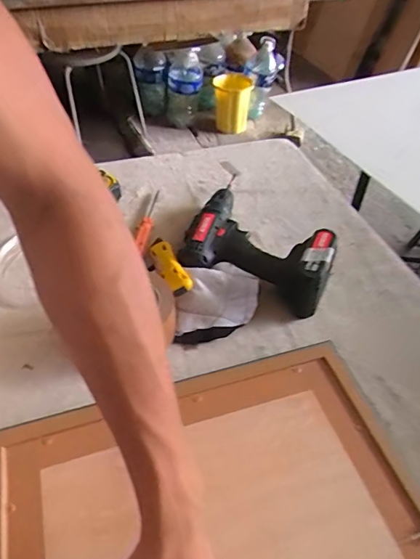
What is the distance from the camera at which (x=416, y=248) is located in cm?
177.7

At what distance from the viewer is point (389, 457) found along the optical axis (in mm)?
418

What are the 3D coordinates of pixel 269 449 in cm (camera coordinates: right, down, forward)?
(5.8, 16.8, 42.1)

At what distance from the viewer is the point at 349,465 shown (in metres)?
0.411

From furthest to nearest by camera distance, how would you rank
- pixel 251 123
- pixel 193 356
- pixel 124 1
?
1. pixel 251 123
2. pixel 124 1
3. pixel 193 356

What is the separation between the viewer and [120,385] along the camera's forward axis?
26.6 centimetres

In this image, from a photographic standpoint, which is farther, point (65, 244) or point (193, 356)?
point (193, 356)

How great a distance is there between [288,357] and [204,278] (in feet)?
0.488

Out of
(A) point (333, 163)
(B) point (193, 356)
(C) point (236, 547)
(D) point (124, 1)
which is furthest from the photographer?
(A) point (333, 163)

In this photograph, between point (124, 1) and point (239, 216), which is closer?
point (239, 216)

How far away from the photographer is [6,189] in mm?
233

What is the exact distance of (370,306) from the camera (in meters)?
0.575

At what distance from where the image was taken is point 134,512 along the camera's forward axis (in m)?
0.375

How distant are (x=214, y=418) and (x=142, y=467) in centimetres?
17.1

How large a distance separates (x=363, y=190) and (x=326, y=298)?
64.52 inches

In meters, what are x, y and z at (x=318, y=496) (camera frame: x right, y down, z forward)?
(0.100, 0.200, 0.393)

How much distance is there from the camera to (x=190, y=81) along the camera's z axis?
7.700ft

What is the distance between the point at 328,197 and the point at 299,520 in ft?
1.749

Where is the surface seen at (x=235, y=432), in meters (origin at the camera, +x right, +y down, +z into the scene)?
(0.025, 0.155, 0.432)

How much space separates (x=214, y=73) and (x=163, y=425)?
2.604 meters

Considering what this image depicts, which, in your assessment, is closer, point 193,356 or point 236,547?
point 236,547

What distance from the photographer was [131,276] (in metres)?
0.265

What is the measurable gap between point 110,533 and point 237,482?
0.389 ft
